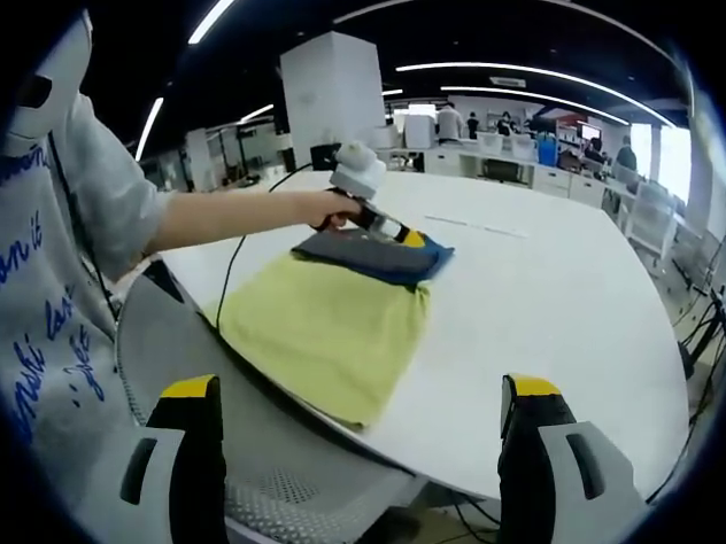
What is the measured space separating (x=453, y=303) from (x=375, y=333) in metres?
0.14

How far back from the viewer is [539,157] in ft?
5.77

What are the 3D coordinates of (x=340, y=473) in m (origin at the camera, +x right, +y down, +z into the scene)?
(-0.021, 0.197, 0.176)

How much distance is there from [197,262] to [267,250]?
0.803 ft

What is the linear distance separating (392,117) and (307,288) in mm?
6132

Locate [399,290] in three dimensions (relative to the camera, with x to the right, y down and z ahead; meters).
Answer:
(0.060, 0.032, 0.403)

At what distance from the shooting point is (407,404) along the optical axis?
0.769ft

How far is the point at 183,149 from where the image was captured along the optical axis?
4.31 meters

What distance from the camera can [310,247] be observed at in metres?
0.54

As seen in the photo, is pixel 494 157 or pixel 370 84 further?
pixel 370 84

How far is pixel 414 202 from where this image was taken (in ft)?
2.58

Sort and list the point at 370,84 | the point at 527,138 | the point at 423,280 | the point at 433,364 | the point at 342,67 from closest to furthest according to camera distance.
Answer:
the point at 433,364 < the point at 423,280 < the point at 527,138 < the point at 342,67 < the point at 370,84

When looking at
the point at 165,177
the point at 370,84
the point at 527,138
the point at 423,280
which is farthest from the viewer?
the point at 165,177

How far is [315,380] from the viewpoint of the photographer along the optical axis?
0.27m

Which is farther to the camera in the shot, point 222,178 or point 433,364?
point 222,178

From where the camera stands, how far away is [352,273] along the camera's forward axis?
0.46m

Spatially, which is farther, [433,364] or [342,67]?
[342,67]

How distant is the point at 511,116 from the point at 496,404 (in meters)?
7.19

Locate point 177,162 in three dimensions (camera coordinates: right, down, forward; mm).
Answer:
(-4659, -2772, 4326)

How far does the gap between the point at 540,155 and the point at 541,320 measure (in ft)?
7.95

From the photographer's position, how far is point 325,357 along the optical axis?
0.982 ft

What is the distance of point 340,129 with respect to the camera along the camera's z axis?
2.71 metres

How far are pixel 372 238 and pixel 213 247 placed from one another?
522 millimetres
